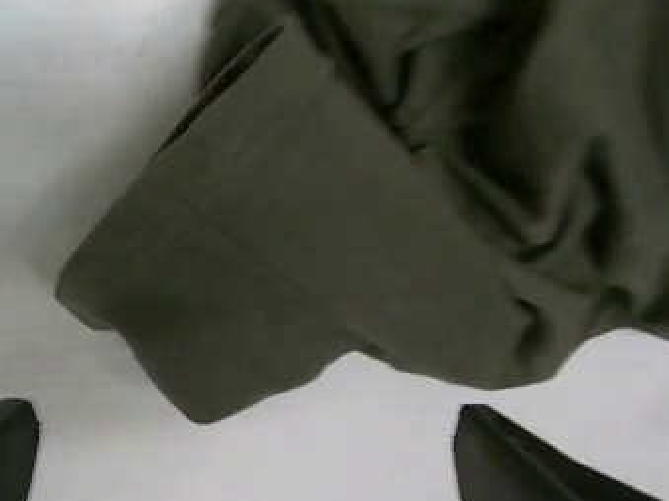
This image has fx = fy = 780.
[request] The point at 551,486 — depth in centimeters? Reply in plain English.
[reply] Measured from the camera, the point at 551,486 is 9.9 cm away.
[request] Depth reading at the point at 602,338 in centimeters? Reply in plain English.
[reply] The depth of the point at 602,338 is 39.9 cm.
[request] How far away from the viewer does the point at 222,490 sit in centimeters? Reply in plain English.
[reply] In this image, the depth of the point at 222,490 is roughly 33.9 cm.
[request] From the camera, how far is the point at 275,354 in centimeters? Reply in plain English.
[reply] From where the picture was taken, the point at 275,354 is about 25.5 cm away.
